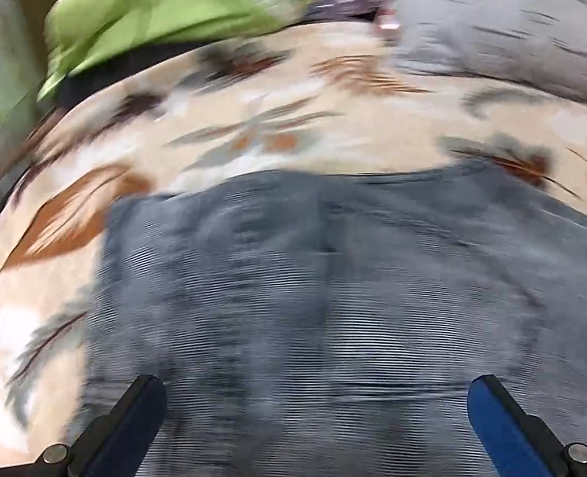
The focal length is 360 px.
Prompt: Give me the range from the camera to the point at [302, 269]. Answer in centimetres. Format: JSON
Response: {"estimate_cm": 17.6}

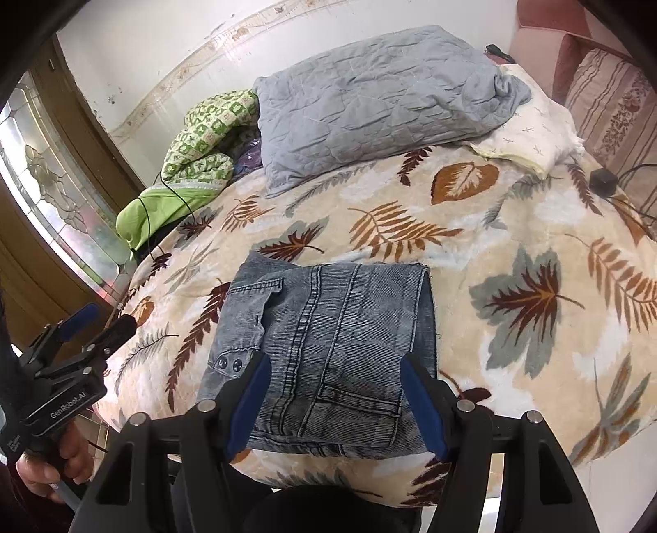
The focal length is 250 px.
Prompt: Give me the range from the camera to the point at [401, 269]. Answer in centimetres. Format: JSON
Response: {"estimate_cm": 24.0}

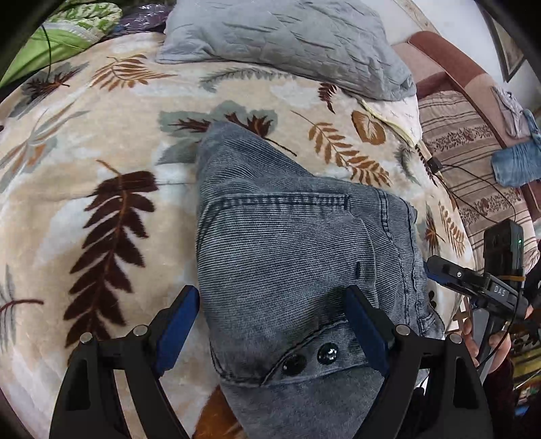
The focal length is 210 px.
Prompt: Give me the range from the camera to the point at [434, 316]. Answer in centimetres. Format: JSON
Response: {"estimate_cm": 15.9}

